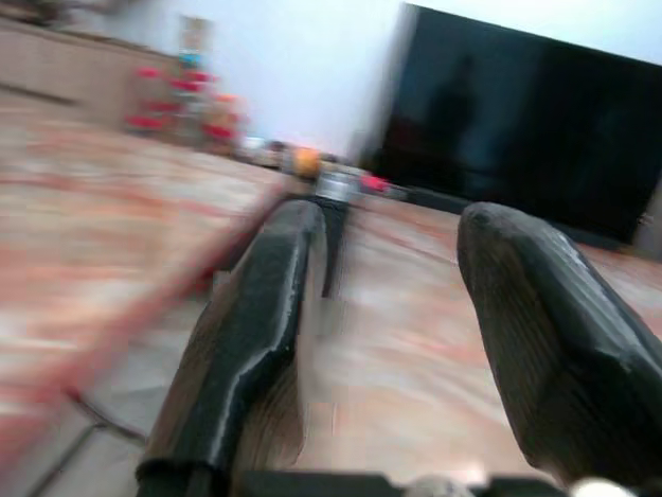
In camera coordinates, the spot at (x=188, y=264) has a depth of 39.6 cm.
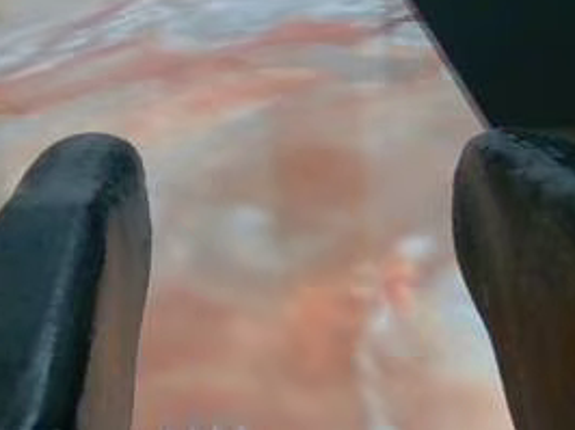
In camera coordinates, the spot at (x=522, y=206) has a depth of 8.2 cm.
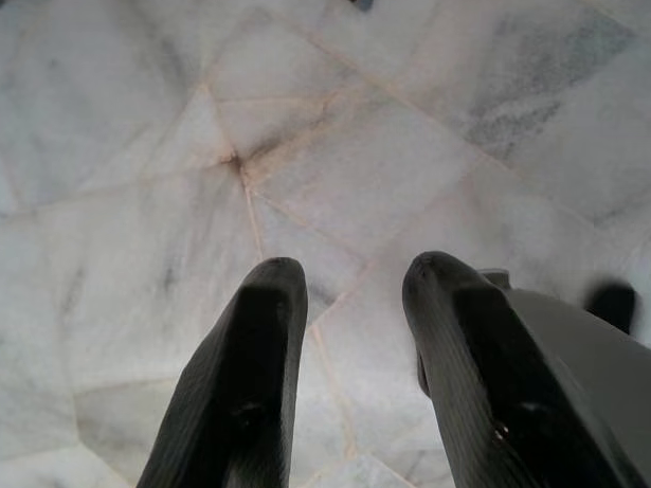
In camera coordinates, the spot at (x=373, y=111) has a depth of 64.3 cm.
